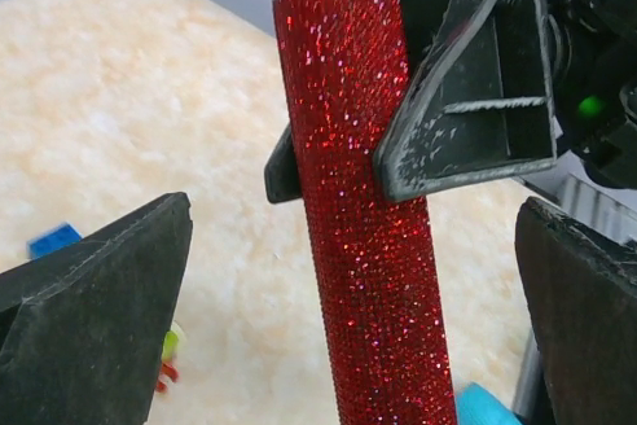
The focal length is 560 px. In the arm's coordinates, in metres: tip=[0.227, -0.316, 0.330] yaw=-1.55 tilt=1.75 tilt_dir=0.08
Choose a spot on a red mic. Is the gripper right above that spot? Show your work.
Red mic: pixel (365, 218)
Going straight down, the gripper lands: below the image
Gap right in the image ≈ 0.009 m
Gap up in the image ≈ 0.010 m
Image right, in the arm's axes = (cos(yaw), sin(yaw)) = (cos(-1.55), sin(-1.55)) = (0.021, -1.000)
Image up, in the arm's axes = (-sin(yaw), cos(yaw)) = (1.000, 0.021)
Move = gap right × image right + gap up × image up = 0.009 × (0.021, -1.000) + 0.010 × (1.000, 0.021) = (0.010, -0.009) m
New position = tip + move = (0.227, -0.316) + (0.010, -0.009) = (0.237, -0.325) m
Distance to move = √(0.010² + (-0.009)²) = 0.013 m
Lined up (within 0.02 m)? 0.013 < 0.02, so yes
